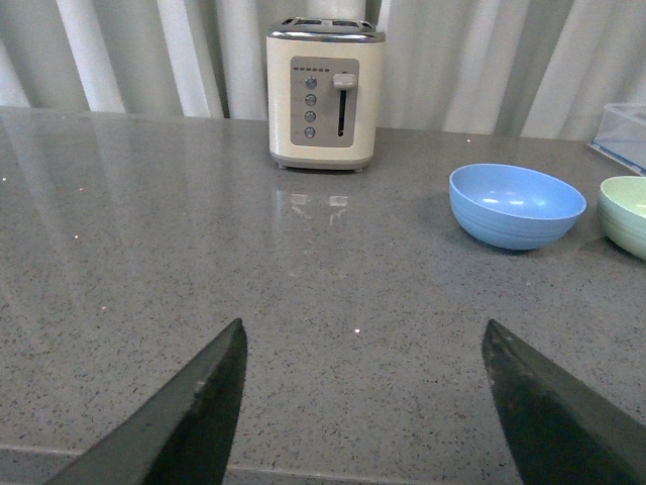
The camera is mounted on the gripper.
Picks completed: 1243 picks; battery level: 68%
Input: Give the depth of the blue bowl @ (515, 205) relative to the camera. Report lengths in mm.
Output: Somewhere near 472 mm.
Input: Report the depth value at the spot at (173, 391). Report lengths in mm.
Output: Close to 73 mm.
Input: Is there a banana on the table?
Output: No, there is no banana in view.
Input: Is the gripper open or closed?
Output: It is open.
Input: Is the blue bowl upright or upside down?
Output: Upright.
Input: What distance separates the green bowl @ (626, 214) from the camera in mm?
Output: That's 386 mm.
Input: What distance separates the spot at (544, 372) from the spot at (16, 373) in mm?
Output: I'd say 310 mm.
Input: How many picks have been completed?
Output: 1243 picks have been completed.
